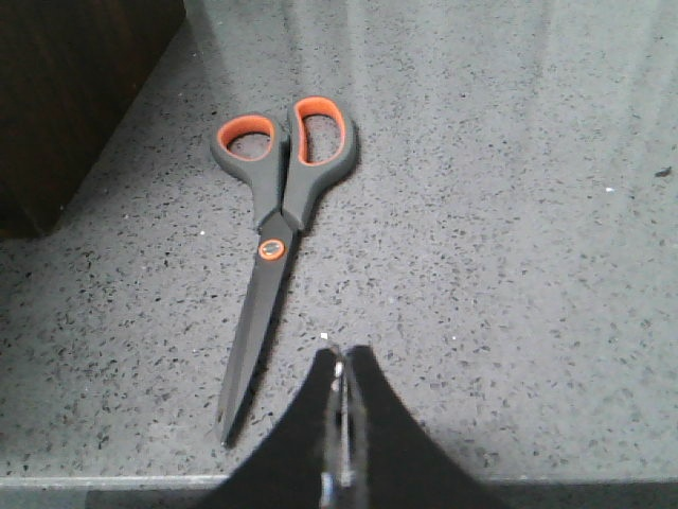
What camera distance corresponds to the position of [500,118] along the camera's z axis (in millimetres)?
288

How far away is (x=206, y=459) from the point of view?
0.17m

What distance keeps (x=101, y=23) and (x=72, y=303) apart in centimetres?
17.3

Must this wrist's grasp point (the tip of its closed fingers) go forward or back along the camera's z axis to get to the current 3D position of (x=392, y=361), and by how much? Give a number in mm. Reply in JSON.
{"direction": "forward", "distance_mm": 72}

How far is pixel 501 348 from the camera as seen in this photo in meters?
0.19

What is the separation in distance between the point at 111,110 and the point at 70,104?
0.04 meters

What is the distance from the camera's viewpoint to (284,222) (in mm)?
235

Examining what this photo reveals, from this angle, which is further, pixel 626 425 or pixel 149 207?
pixel 149 207

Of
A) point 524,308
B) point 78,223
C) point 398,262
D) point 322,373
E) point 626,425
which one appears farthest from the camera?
point 78,223

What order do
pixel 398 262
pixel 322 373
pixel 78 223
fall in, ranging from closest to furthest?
pixel 322 373 < pixel 398 262 < pixel 78 223

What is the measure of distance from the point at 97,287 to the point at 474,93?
228mm

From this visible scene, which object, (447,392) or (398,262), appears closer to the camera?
(447,392)

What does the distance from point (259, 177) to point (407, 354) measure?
11.8cm

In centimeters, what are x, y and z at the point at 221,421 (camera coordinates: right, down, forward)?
(-4.1, 6.0, 17.6)

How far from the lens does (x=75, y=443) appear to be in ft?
0.59

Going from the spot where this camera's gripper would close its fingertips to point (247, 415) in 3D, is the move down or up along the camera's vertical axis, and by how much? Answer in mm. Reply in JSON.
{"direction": "down", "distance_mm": 28}

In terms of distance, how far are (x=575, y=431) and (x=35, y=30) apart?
0.924 ft

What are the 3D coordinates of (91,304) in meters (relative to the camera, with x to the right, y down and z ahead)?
(-0.107, 0.026, 0.222)

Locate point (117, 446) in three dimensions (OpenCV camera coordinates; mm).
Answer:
(-76, 69, 177)

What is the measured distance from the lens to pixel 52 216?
259 mm

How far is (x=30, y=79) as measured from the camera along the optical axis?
0.24 meters

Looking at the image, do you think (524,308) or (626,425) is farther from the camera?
(524,308)

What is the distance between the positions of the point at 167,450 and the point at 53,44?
0.21m

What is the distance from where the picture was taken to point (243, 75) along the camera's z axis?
35.2 cm

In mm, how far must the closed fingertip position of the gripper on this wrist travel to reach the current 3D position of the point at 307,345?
82

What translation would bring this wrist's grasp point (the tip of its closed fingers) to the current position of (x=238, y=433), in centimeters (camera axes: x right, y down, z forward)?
(-3.6, 3.2, 5.9)

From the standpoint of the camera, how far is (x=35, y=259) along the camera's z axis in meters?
0.24
